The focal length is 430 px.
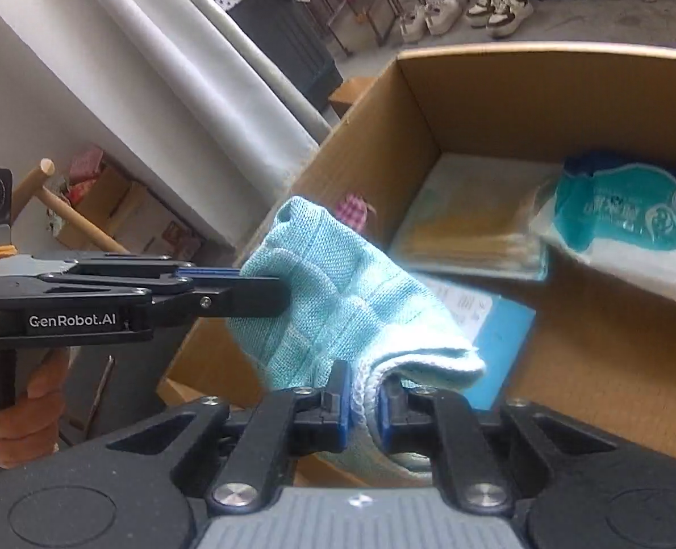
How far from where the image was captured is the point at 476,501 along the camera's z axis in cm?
6.1

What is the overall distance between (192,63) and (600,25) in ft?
4.529

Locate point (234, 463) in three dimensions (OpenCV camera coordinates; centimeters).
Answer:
(-2.0, 3.5, 7.3)

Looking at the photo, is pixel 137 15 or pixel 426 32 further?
pixel 426 32

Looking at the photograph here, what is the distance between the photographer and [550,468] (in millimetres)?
66

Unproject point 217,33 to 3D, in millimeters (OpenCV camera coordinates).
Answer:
(-357, -700, 1059)

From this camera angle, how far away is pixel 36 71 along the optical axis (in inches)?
34.64

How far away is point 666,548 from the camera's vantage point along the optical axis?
0.128 feet

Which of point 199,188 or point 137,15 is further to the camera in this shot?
point 199,188

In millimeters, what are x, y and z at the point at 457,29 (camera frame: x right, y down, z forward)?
(487, -1026, 1514)

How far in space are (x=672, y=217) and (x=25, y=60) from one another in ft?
4.518

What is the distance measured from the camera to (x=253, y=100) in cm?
116.0

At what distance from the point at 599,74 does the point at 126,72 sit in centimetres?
118.3

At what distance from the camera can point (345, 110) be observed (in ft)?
4.177

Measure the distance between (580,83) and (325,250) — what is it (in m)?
0.187

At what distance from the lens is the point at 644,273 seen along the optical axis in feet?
0.613

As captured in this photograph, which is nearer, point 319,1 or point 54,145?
point 54,145

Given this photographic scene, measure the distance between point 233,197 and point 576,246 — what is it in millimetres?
1237

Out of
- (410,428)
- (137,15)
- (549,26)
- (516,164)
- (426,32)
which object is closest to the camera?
(410,428)

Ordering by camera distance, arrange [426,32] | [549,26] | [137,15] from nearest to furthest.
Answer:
[137,15]
[549,26]
[426,32]

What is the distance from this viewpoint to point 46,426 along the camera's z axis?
7.07 inches

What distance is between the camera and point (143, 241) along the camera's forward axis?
139.5cm

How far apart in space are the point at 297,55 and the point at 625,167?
147.8cm
